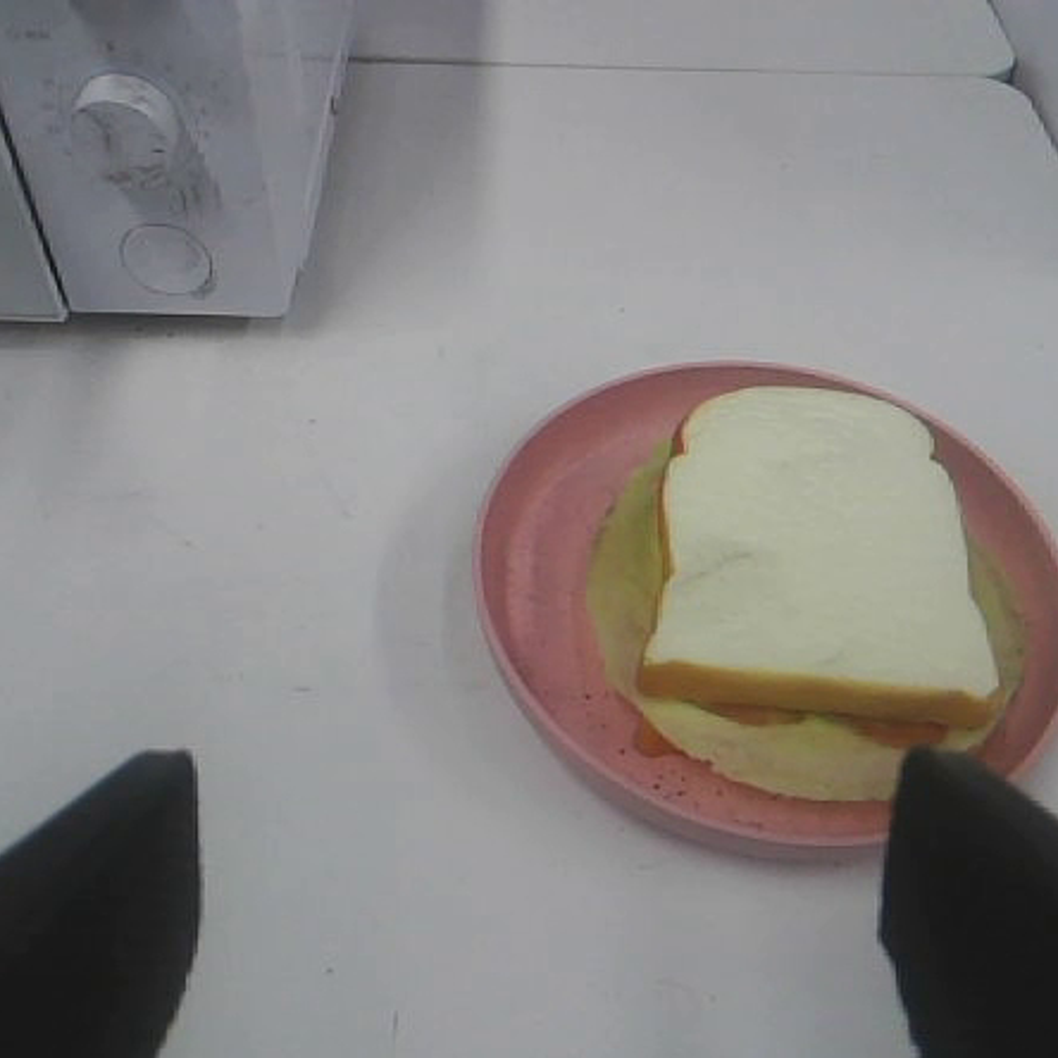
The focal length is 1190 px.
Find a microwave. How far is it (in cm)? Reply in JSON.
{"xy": [41, 160], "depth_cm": 45.7}
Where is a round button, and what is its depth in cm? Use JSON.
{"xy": [163, 260], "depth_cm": 49.2}
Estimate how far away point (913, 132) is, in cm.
65.9
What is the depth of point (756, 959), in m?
0.357
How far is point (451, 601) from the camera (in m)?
0.439
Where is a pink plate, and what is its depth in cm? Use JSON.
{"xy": [556, 489], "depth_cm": 46.1}
